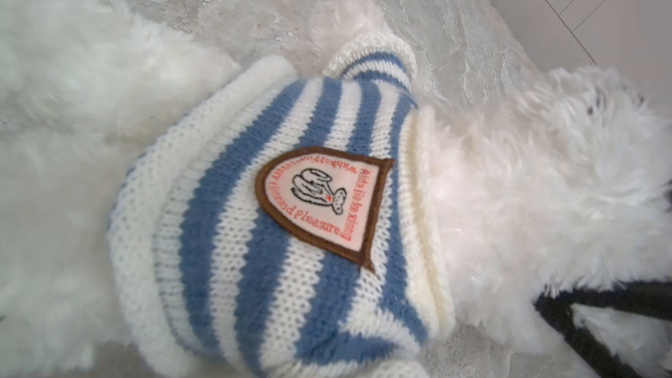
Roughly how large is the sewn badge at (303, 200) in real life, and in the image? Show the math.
Actual span ~ 3.4 cm
Opposite edges: (255, 191), (378, 214)
Apparent span = sqrt((378 - 255)**2 + (214 - 191)**2) = 125 px
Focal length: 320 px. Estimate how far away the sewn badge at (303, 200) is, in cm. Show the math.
Depth = focal length * actual span / apparent span = 320 * 3.4 / 125 = 8.7 cm
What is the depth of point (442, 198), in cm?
11.5
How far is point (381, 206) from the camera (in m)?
0.093
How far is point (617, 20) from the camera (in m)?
0.482
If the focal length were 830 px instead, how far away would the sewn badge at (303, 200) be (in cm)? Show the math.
Depth = focal length * actual span / apparent span = 830 * 3.4 / 125 = 22.6 cm
